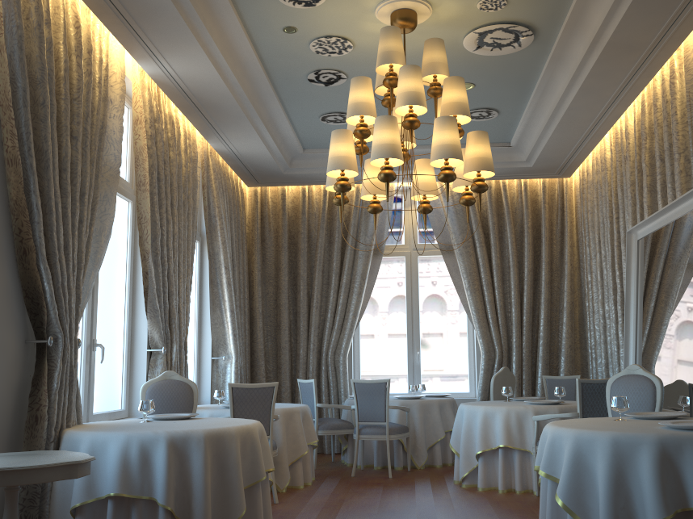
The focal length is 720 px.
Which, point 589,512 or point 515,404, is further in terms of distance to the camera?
point 515,404

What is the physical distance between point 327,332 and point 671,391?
18.2ft

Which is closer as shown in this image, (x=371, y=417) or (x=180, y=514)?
(x=180, y=514)

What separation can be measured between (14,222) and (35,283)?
0.44 m

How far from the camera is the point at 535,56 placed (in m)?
7.18

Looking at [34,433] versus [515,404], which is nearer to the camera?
[34,433]

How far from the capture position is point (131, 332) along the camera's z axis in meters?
7.40

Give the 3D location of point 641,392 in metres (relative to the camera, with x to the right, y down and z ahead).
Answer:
(2.36, 1.07, 5.66)

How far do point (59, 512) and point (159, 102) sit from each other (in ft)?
14.5

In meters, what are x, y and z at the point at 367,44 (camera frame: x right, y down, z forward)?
(0.21, -2.07, 6.93)

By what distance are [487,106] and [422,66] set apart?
2630 millimetres

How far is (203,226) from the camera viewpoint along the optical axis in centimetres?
1001

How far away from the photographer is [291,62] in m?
7.32

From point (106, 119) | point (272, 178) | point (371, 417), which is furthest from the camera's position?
point (272, 178)

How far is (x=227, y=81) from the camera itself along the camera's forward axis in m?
7.24

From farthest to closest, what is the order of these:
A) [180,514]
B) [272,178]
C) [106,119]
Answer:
[272,178]
[106,119]
[180,514]

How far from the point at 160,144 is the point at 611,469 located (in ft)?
17.6

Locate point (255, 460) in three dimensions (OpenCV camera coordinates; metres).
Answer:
(-0.65, 1.44, 5.12)

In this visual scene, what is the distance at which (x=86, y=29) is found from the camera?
594cm

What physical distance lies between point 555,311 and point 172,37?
23.0 ft

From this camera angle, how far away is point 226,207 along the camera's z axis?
9.72m

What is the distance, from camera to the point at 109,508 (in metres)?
4.60

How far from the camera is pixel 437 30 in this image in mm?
6633
